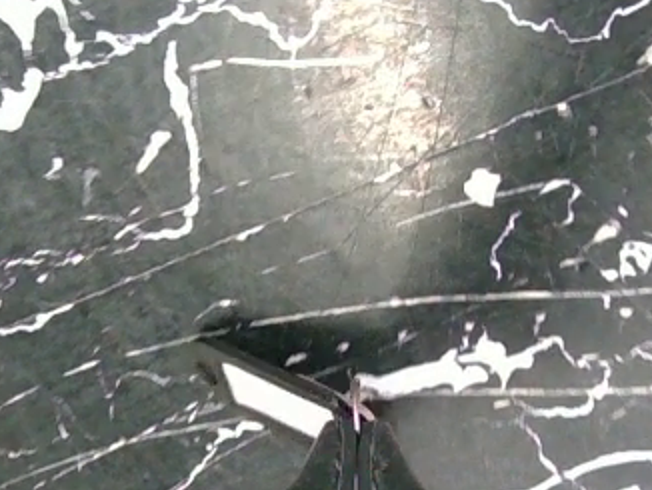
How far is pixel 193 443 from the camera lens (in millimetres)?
190

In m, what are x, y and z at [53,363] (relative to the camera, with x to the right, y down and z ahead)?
(-0.067, 0.029, 0.193)

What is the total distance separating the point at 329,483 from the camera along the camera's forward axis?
0.104 meters

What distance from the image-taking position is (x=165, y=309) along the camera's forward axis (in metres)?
0.176

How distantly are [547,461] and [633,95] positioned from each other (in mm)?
78

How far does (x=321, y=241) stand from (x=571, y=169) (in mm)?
49

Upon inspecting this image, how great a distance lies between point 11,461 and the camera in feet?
0.703

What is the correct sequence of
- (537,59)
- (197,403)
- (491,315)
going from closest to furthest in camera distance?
(537,59) → (491,315) → (197,403)

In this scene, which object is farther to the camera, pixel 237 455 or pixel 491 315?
pixel 237 455

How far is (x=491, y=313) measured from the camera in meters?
0.151

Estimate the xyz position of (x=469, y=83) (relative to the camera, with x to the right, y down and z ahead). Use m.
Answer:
(0.024, -0.027, 0.135)

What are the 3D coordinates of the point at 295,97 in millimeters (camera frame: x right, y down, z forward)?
(-5, -26, 146)

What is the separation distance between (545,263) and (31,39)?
106mm

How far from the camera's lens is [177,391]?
0.605 feet

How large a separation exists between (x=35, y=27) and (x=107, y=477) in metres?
0.113

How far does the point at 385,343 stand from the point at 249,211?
38 millimetres

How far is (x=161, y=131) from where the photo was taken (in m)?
0.157

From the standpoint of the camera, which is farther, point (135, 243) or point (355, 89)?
point (135, 243)

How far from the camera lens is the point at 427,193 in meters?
0.146

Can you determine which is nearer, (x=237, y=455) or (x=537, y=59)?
(x=537, y=59)

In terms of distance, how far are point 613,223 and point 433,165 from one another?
3.3 cm

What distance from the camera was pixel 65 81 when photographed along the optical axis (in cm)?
15.9

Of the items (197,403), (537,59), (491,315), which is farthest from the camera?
(197,403)
